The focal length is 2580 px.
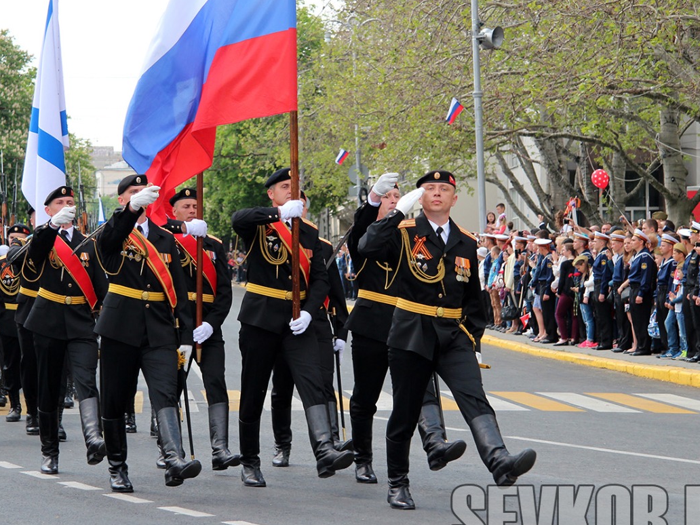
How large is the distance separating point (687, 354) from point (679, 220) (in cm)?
2470

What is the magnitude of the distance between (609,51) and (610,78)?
0.61m

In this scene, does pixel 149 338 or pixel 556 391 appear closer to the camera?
pixel 149 338

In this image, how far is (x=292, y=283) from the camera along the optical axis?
56.8 feet

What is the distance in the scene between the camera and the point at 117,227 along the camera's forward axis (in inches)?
639

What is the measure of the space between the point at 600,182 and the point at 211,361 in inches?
1776

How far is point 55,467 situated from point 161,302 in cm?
238

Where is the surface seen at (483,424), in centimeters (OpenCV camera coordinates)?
(76, 93, 1477)

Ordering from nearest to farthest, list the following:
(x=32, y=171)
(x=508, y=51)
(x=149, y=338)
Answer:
1. (x=149, y=338)
2. (x=32, y=171)
3. (x=508, y=51)

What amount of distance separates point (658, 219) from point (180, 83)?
25722 millimetres

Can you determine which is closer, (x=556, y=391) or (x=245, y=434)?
(x=245, y=434)

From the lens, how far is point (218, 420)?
18.4m

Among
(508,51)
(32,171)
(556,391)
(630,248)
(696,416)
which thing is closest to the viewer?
(32,171)

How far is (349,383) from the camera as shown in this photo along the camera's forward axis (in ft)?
107

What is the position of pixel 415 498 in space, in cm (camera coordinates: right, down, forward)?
(41, 149, 1631)

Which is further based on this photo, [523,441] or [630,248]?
[630,248]

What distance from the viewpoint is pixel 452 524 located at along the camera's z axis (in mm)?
14445

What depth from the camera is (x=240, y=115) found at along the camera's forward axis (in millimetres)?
18138

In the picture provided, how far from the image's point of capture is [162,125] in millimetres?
18197

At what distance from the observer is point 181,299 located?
17095mm

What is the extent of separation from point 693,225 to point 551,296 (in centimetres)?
868

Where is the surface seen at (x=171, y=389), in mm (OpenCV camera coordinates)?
(-1154, 821, 16628)

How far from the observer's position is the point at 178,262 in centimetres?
1723
